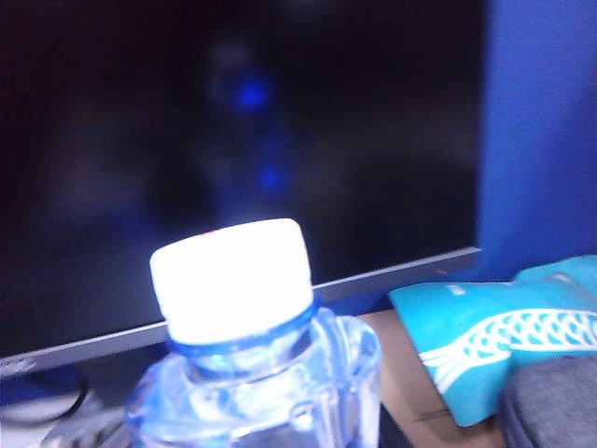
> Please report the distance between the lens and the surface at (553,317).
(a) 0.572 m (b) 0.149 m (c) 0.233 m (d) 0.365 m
d
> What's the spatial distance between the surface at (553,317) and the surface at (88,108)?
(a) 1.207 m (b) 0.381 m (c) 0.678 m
b
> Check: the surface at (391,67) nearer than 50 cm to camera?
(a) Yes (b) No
a
